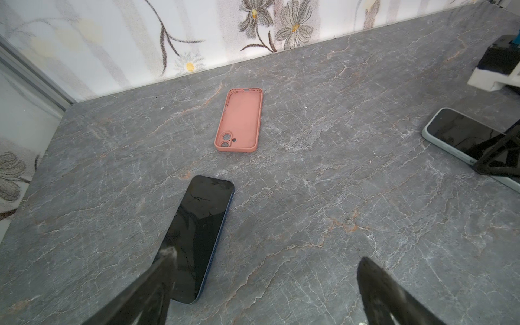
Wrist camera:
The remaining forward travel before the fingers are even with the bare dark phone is 4.3 inches.
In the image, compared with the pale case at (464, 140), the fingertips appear lower.
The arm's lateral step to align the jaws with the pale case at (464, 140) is 12.0 inches to the right.
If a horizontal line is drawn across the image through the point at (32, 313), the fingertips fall above it.
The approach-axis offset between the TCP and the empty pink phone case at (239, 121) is 11.0 inches.
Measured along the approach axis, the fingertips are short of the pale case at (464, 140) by 7.6 inches.
